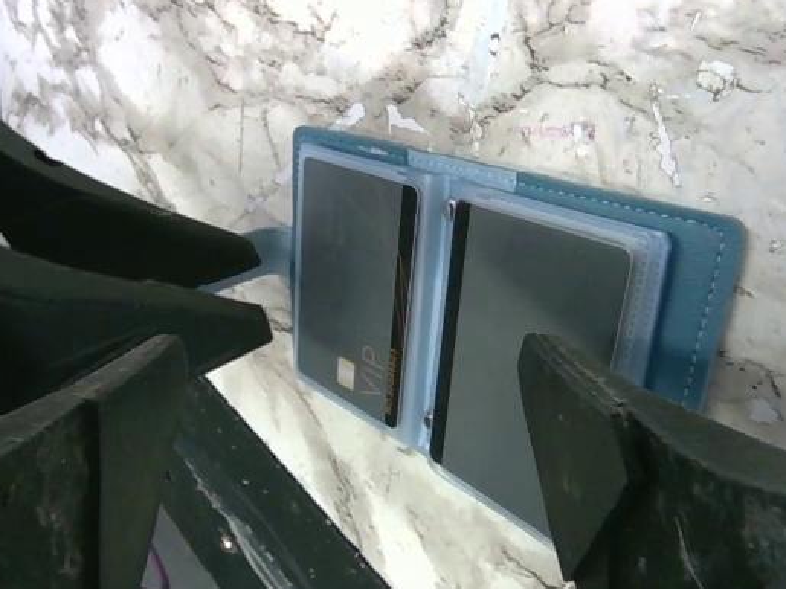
In the direction the fingers point, how far is the black credit card at (357, 208) ahead of the jaws?
7.4cm
